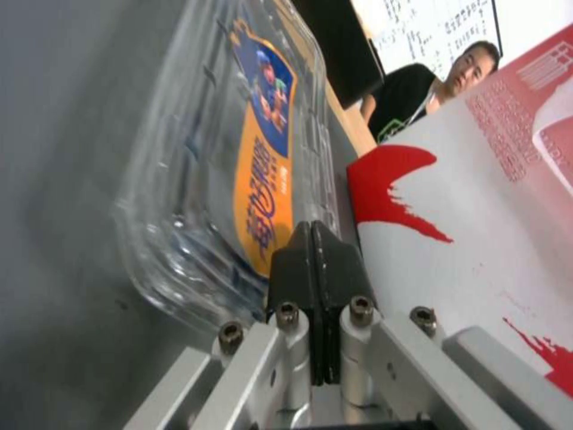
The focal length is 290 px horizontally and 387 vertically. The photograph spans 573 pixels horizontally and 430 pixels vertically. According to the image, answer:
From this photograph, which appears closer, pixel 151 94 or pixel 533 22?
pixel 151 94

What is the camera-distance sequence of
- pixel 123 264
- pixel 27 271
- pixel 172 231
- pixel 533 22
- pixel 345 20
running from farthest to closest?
pixel 533 22
pixel 345 20
pixel 172 231
pixel 123 264
pixel 27 271

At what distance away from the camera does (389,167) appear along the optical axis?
321 millimetres

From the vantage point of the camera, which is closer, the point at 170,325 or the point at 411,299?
the point at 170,325

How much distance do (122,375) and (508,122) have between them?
0.31 metres

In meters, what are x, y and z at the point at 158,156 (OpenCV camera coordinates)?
(-0.056, -0.021, 0.129)

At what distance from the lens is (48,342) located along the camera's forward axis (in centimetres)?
7.4

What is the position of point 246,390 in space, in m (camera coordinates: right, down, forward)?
(-0.009, 0.031, 0.070)

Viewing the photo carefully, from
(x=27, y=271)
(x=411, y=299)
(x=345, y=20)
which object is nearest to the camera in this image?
(x=27, y=271)

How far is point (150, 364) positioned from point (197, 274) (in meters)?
0.04

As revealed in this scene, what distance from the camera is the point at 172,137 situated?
5.43 inches

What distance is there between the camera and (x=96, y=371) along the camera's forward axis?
0.265 ft

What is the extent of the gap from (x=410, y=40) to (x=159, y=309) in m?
2.76

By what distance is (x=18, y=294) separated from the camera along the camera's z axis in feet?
0.24

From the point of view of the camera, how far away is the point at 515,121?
0.25 m

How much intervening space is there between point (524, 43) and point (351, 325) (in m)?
3.22

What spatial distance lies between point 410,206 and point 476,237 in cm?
6.2

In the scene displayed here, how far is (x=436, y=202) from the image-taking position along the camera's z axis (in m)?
0.27

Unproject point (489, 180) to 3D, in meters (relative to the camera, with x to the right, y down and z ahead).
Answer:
(0.173, -0.025, 0.246)

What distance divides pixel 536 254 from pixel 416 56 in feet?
8.76

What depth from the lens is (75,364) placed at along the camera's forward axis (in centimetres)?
7.7

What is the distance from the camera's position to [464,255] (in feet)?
0.77

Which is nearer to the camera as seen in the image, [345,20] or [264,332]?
[264,332]
